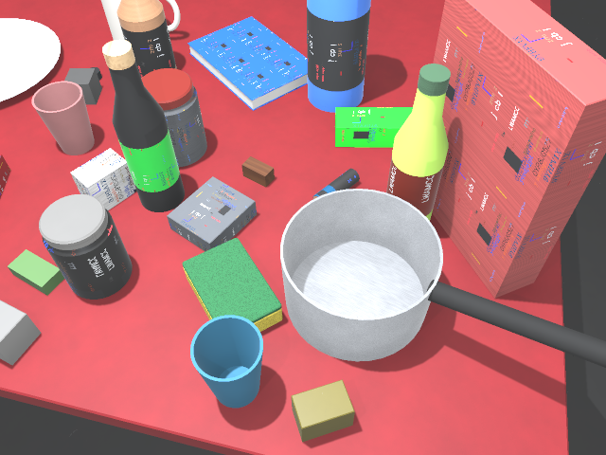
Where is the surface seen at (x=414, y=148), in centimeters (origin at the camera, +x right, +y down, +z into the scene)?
(11.9, -8.5, 60.8)

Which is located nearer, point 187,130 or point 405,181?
point 405,181

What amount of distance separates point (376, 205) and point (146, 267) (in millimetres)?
291

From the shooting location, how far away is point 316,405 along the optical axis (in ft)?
1.800

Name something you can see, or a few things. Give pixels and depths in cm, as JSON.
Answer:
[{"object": "jar", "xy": [179, 112], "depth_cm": 73.0}, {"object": "block", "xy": [258, 172], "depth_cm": 76.9}]

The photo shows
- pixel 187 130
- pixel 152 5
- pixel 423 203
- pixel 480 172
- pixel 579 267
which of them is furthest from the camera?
pixel 579 267

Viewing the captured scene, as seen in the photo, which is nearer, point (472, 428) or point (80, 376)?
point (472, 428)

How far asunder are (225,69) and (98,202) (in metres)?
0.386

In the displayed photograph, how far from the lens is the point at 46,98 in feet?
2.601

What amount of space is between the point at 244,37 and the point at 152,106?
38.0 centimetres

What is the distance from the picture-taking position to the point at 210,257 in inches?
26.30

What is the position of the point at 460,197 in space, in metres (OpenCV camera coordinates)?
(0.185, -0.035, 0.665)

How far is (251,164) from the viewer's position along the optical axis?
778 millimetres

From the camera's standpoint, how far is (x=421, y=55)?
3.167ft

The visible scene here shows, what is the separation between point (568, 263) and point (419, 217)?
1298 millimetres

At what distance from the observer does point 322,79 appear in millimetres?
834

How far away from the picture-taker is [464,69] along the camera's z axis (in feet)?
1.895

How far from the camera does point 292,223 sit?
62.1 centimetres
